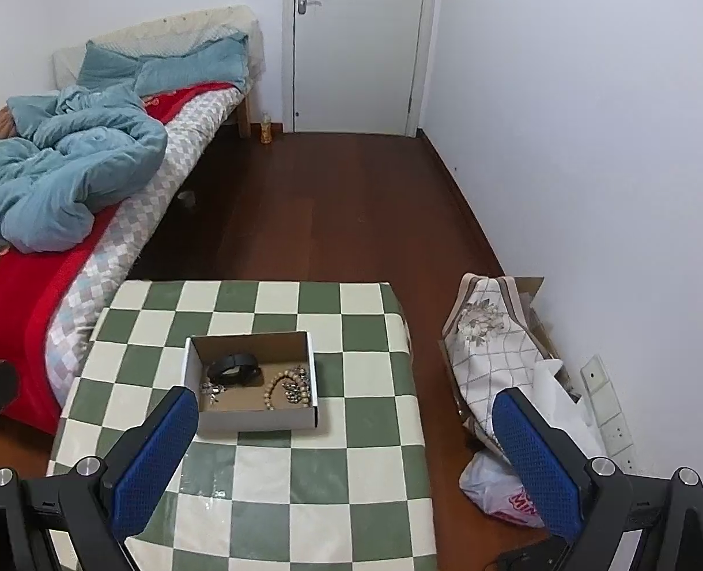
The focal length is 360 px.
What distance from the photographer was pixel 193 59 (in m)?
1.684

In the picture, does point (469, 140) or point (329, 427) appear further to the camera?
point (469, 140)

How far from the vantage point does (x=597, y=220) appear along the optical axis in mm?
758

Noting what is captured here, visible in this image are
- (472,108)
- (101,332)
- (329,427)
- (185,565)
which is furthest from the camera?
(472,108)

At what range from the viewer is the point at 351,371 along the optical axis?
54.3 cm

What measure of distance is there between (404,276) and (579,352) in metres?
0.728

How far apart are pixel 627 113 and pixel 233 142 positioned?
2236mm

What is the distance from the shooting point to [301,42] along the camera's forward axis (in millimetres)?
1869

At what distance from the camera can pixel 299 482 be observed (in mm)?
412

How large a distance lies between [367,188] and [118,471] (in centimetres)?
187.4

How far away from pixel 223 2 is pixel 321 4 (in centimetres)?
62.2

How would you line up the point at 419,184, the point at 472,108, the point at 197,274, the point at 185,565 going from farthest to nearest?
the point at 419,184 > the point at 472,108 > the point at 197,274 > the point at 185,565

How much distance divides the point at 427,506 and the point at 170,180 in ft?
3.523

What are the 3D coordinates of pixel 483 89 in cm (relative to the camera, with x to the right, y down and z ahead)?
(60.1, -88.8, 135.1)

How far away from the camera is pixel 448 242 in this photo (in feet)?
5.121

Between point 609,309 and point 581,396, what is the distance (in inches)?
9.28

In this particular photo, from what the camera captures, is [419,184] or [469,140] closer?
[469,140]

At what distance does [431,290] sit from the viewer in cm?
133.1

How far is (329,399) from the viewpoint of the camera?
506 millimetres

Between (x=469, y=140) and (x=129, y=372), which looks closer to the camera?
(x=129, y=372)

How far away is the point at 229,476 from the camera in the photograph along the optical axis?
0.406m

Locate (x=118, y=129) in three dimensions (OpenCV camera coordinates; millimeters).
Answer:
(-718, -487, 850)

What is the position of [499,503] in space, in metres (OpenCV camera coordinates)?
(0.353, 0.516, 0.673)
